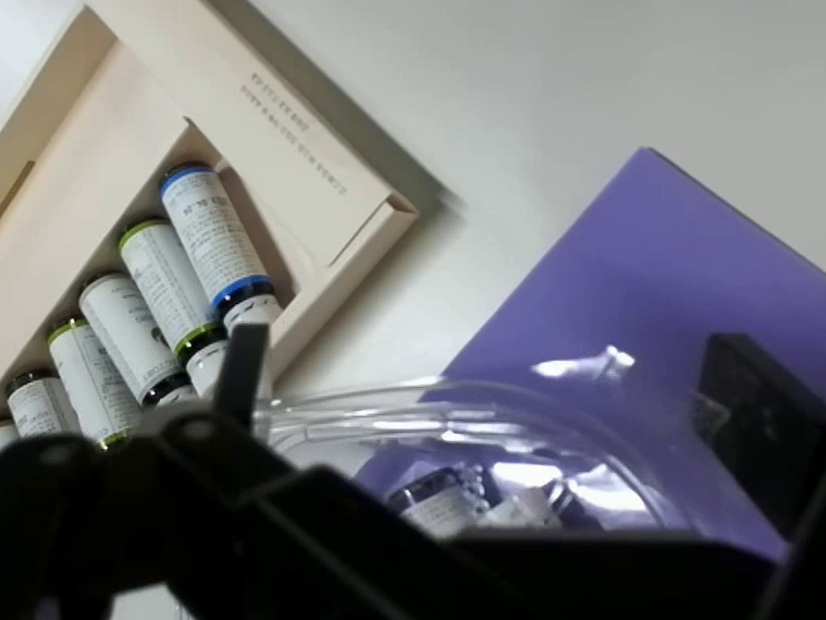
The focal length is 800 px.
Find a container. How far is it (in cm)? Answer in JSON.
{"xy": [105, 405], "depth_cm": 31.9}
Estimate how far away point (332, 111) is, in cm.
30.7
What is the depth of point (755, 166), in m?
0.230
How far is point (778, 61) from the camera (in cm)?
23.0
